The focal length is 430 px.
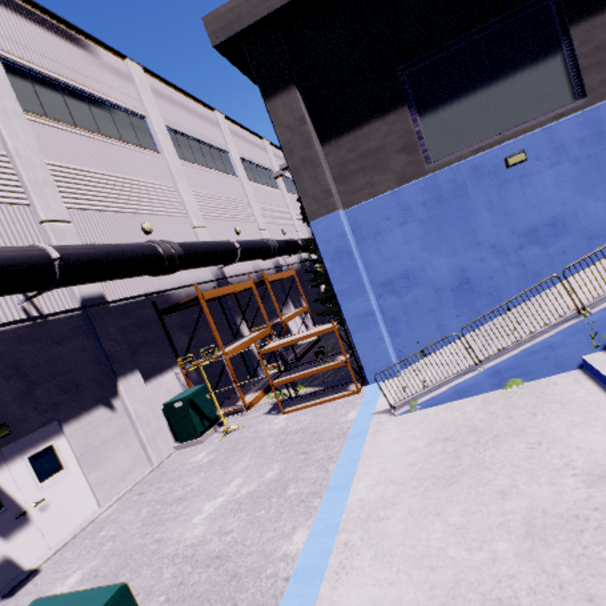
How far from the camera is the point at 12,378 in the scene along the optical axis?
9.99 metres

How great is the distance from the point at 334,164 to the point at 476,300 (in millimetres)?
5514

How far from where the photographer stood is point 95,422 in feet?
37.7

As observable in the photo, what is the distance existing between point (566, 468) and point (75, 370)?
11.4 m

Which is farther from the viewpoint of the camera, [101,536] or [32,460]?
[32,460]

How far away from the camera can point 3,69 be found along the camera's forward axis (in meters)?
13.0

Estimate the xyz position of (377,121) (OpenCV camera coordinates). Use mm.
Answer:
(2056, -4839, 11851)

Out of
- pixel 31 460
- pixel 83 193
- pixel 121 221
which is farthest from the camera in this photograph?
pixel 121 221

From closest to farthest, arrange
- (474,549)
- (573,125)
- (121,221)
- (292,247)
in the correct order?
(474,549)
(573,125)
(121,221)
(292,247)

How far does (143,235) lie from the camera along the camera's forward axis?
1641cm

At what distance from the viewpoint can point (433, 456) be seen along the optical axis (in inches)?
274

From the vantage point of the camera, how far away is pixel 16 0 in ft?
48.7

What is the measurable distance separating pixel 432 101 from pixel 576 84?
134 inches

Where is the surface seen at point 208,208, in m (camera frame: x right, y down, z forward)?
(-4.65, -4.63, 22.11)

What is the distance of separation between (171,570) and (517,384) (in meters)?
7.15

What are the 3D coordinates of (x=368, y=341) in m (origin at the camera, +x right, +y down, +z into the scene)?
(1.94, 1.16, 12.29)

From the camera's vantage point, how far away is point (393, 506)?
5967 millimetres

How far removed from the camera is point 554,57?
1060 cm

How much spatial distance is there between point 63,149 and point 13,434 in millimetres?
9072

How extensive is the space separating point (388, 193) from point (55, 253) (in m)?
8.50

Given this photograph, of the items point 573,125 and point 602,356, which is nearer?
point 602,356

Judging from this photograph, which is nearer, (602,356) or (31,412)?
(602,356)

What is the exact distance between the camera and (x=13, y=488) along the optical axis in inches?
361
